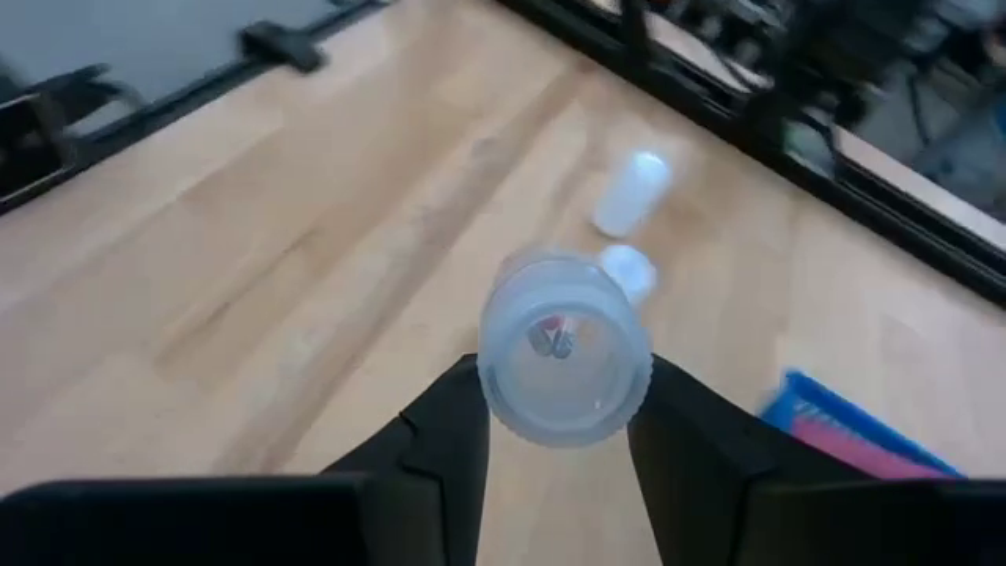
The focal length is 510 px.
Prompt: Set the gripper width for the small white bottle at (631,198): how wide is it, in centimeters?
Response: 3.3

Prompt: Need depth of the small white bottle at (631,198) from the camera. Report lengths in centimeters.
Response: 36.0

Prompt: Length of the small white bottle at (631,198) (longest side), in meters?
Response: 0.064

